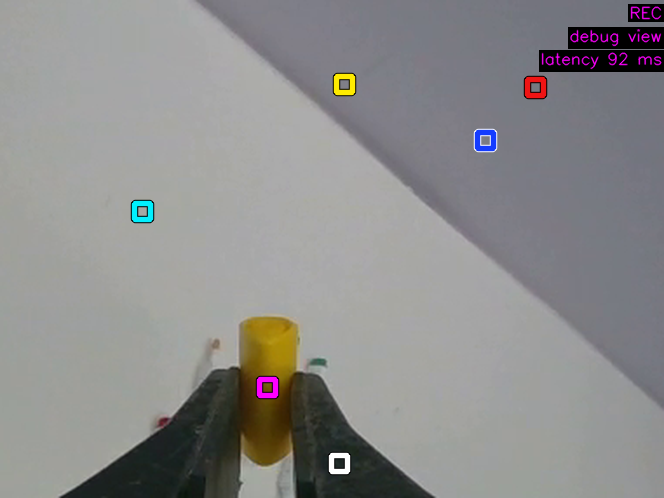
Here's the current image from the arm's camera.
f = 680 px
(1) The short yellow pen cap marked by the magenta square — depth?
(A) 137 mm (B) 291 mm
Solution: A
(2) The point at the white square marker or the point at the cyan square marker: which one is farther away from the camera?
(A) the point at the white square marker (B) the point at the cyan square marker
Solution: B
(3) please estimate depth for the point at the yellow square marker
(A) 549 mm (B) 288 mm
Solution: A
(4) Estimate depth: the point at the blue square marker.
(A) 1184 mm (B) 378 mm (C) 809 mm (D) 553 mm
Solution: D
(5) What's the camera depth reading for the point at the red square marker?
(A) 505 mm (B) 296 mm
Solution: A
